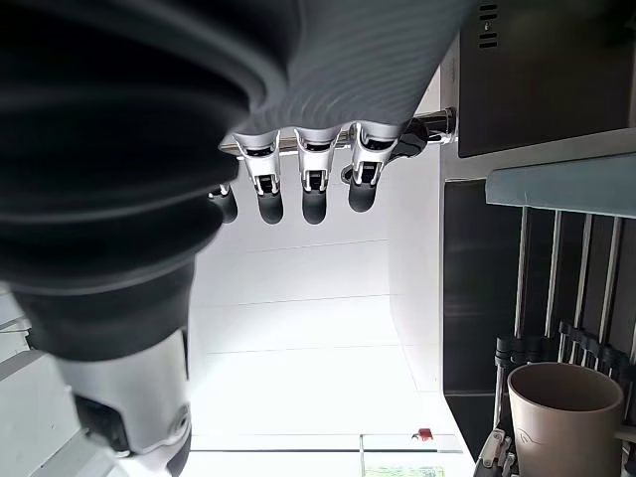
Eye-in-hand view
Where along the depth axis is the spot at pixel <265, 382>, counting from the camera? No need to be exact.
1837 mm
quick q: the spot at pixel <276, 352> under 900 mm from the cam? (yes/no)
no
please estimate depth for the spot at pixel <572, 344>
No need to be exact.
331 mm
